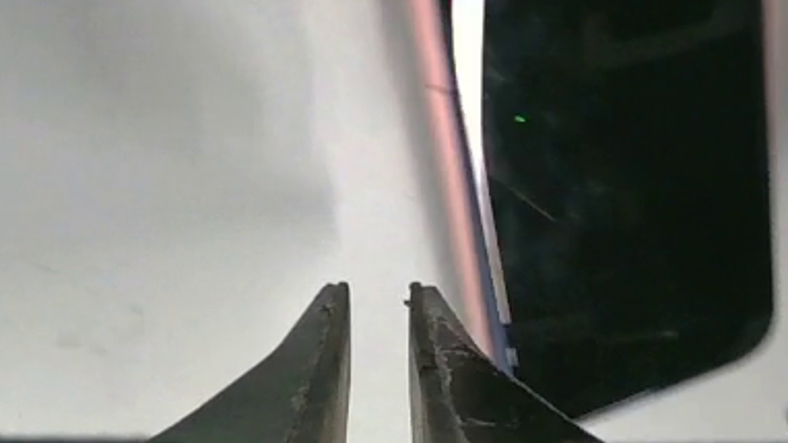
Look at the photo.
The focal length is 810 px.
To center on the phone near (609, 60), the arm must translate right.
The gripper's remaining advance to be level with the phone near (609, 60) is 5.0 centimetres.
